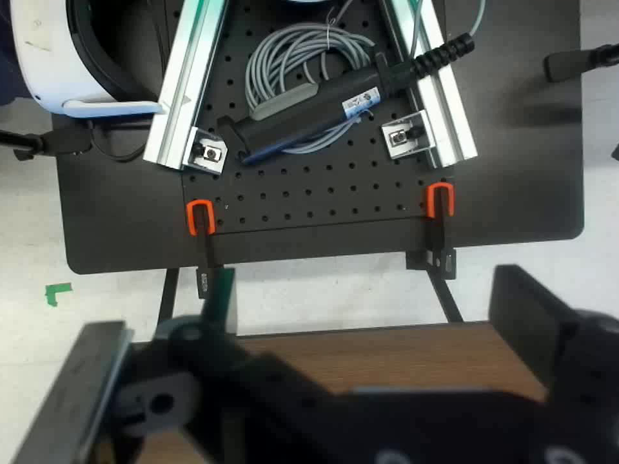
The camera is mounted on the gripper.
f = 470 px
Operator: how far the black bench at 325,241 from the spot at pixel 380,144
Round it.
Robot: 13cm.
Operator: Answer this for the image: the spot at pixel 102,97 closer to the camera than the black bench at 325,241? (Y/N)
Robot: Y.
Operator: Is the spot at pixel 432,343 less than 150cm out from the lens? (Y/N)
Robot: Y.
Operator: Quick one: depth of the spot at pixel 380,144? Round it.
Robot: 55cm.
